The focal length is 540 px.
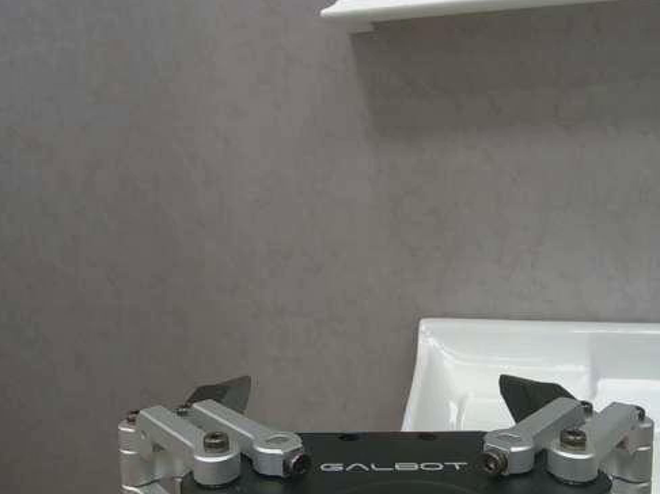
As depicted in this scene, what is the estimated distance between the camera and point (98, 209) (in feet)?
2.624

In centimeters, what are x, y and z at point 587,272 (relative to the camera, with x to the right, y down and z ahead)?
(32.1, 3.1, 64.8)

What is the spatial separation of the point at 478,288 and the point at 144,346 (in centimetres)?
52.8

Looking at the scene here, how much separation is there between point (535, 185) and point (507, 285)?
5.25 inches

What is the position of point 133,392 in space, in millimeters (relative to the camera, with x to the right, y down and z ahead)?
(-326, 244, 888)

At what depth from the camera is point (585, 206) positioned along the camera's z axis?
0.626 metres

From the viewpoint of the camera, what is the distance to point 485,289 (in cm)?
68.7

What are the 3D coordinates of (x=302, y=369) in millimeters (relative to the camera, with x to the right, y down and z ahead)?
(-41, 184, 794)

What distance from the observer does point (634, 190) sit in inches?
23.93

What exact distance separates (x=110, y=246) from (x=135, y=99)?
0.224 meters

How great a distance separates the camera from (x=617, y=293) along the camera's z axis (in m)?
0.646

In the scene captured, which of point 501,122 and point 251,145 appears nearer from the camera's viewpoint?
point 501,122

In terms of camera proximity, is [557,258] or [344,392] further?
[344,392]

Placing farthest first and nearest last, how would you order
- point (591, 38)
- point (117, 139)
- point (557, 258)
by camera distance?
1. point (117, 139)
2. point (557, 258)
3. point (591, 38)

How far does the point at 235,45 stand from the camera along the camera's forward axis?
2.229 feet

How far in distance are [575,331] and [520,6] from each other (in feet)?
1.259

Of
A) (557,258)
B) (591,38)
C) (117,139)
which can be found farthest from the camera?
(117,139)

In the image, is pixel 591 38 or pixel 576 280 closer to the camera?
pixel 591 38

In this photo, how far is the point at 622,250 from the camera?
63.0 cm

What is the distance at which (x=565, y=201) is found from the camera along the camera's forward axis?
2.070ft

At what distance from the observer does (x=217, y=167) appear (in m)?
0.733

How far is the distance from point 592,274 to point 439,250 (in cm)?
19.1

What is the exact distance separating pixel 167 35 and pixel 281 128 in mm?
189
